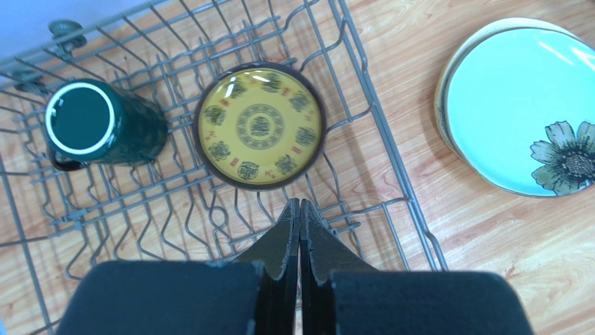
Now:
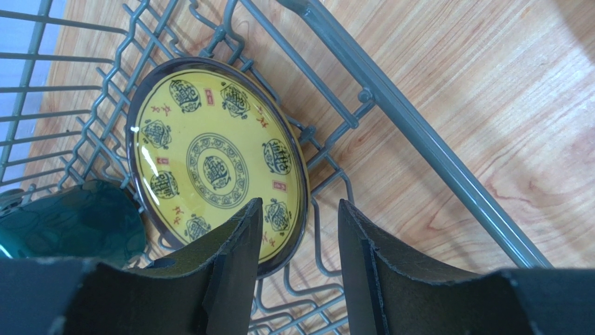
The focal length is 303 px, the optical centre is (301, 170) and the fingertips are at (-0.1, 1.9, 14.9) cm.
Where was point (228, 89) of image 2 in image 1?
[300, 95]
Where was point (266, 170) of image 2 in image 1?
[293, 139]
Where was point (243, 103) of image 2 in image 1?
[303, 105]
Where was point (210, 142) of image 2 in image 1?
[268, 111]
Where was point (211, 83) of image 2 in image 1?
[292, 87]
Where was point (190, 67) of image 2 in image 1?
[289, 74]
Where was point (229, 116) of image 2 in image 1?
[290, 106]
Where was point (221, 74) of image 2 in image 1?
[305, 87]
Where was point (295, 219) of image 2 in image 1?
[299, 169]
